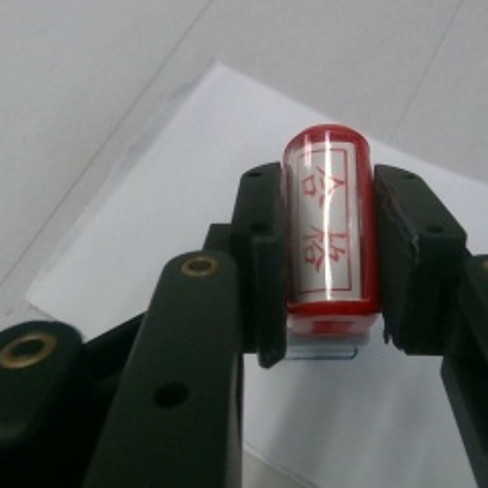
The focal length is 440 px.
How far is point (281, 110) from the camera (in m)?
0.161
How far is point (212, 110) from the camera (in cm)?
16.2
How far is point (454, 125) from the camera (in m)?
0.159
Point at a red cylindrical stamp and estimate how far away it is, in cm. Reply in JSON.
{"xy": [334, 303], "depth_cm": 9.9}
